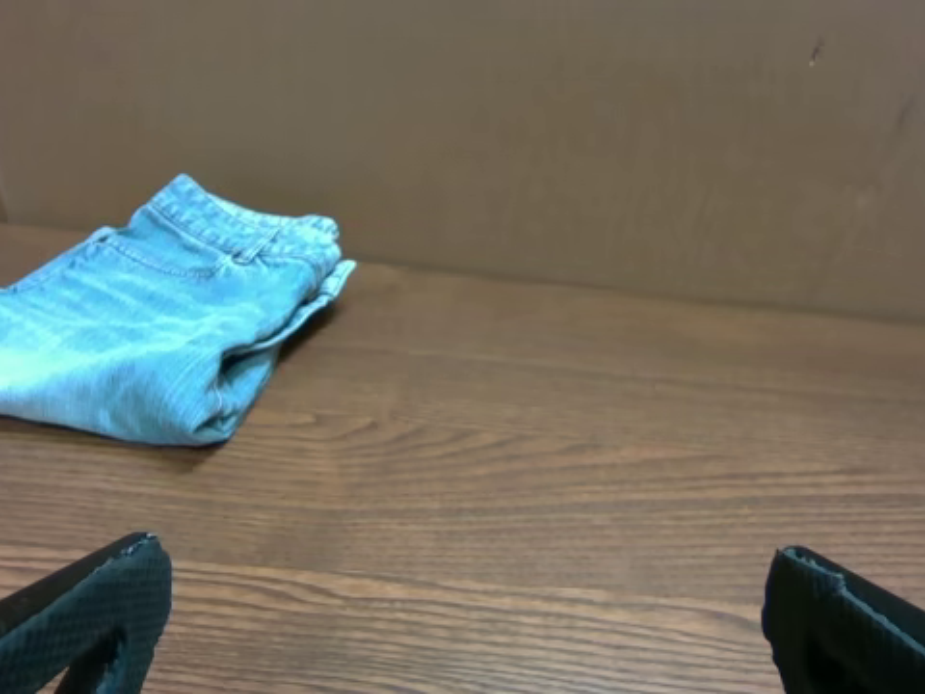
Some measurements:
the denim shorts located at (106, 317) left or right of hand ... left
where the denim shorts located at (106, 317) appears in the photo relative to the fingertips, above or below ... above
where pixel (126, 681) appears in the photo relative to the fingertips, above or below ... below
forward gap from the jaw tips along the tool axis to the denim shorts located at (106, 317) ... 31.7 centimetres
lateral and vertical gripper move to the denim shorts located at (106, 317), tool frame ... 24.8 centimetres to the left, 9.4 centimetres down
